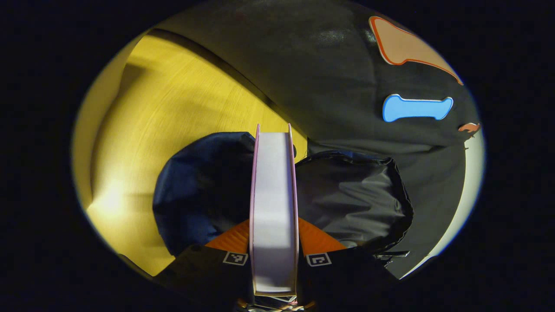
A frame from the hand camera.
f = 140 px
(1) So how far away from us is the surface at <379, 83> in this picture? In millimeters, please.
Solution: 192 mm
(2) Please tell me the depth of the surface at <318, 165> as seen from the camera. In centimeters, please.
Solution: 22.2 cm
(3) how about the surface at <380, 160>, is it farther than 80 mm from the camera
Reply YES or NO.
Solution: YES
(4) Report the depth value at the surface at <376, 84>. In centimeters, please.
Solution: 19.8 cm
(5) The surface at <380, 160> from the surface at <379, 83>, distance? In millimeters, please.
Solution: 197 mm
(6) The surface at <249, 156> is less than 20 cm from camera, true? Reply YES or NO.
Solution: NO
